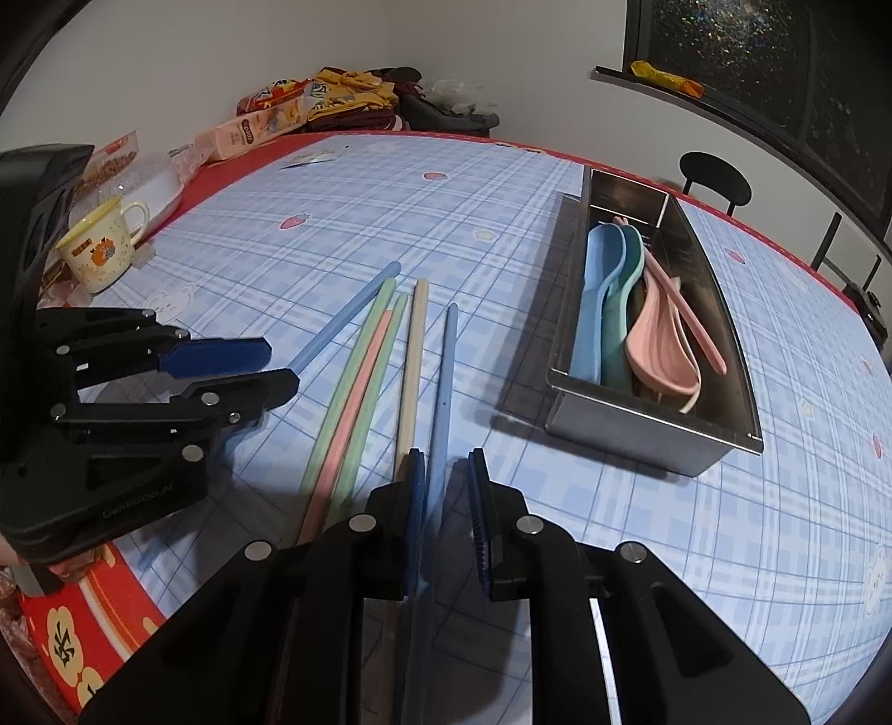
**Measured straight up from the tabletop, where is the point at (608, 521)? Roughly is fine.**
Around 0 inches

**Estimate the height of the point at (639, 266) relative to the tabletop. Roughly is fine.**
Around 1 inch

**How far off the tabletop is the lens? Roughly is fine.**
Around 5 inches

